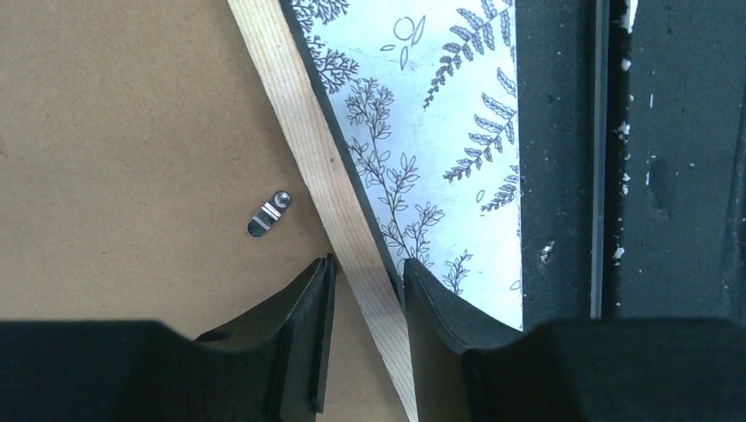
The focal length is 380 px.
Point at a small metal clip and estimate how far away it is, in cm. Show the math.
Pixel: (275, 206)
Opposite edges: (250, 235), (288, 193)
Apparent span = √((288 − 250)² + (235 − 193)²) = 57 px
Real span ≈ 2.3 cm
Depth = focal length × real span / apparent span = 380 × 2.3 / 57 = 15.3 cm
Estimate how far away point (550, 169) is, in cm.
14.5
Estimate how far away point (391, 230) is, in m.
0.16
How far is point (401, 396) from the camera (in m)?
0.17
